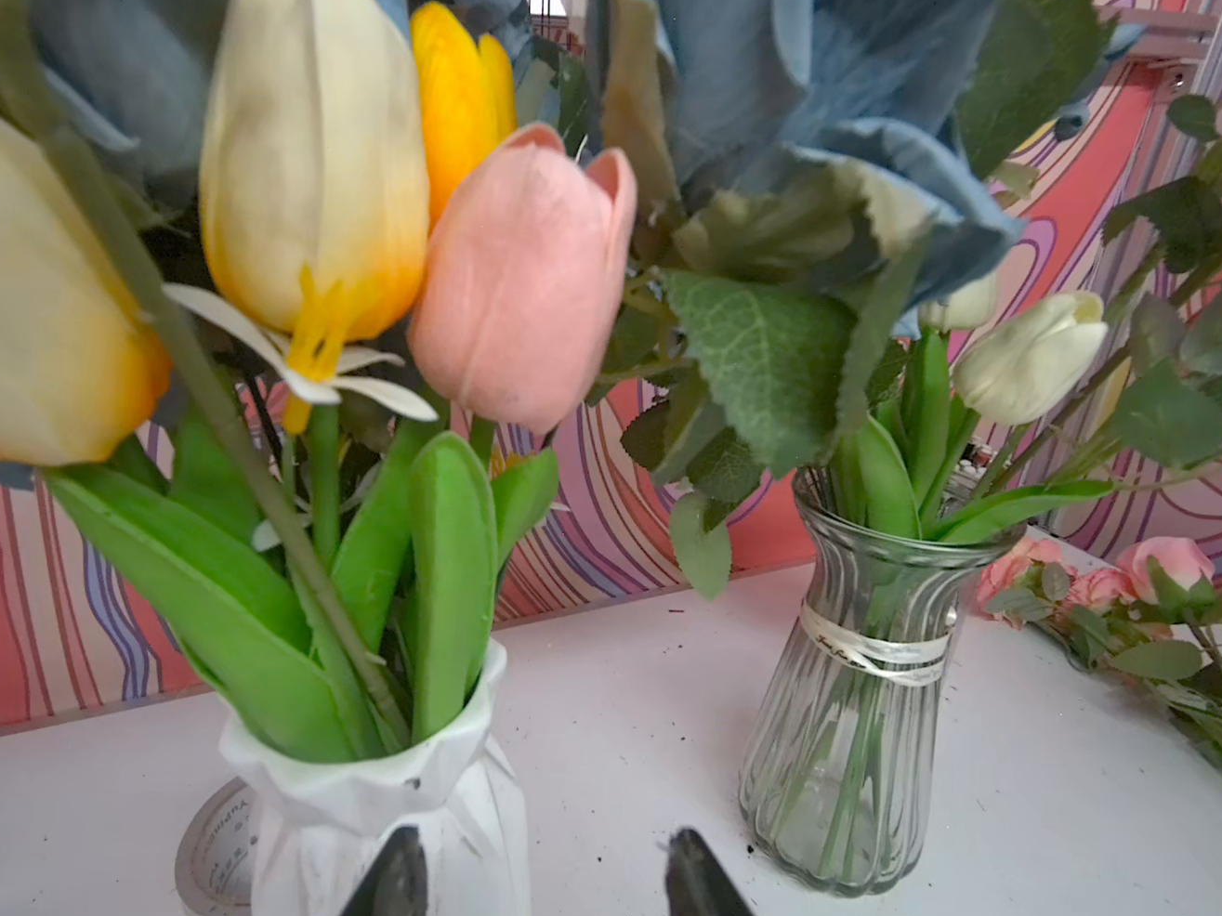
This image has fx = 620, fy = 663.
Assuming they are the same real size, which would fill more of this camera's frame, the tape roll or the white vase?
The white vase.
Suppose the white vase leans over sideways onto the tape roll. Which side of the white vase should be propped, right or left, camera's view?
Left.
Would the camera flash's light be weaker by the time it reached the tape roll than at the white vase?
Yes.
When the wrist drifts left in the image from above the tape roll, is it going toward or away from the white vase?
Away from.
